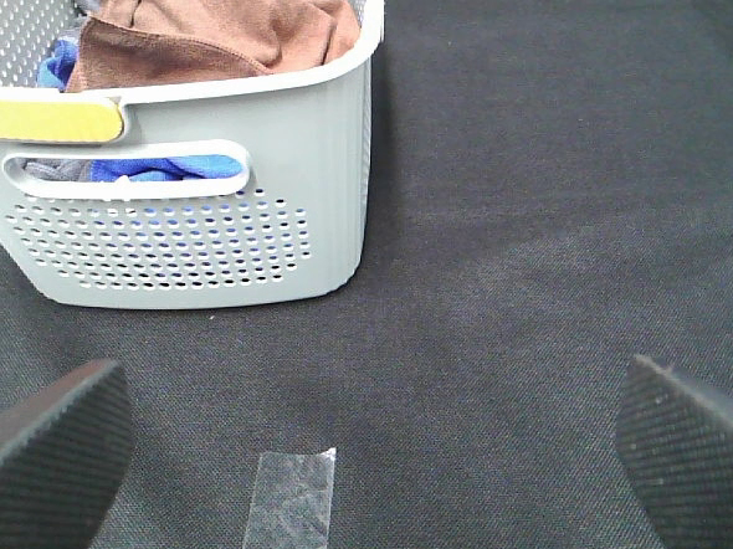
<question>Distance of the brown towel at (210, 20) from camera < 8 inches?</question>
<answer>no</answer>
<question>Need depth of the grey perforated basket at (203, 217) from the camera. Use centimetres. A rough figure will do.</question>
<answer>Approximately 35 centimetres.</answer>
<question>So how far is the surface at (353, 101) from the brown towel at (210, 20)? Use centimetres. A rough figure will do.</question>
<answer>27 centimetres or so.</answer>
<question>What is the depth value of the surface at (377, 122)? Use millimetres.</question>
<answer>Depth: 552 millimetres.</answer>
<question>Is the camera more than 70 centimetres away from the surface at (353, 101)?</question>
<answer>no</answer>
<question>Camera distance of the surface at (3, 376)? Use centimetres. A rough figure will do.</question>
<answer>Roughly 40 centimetres from the viewpoint.</answer>
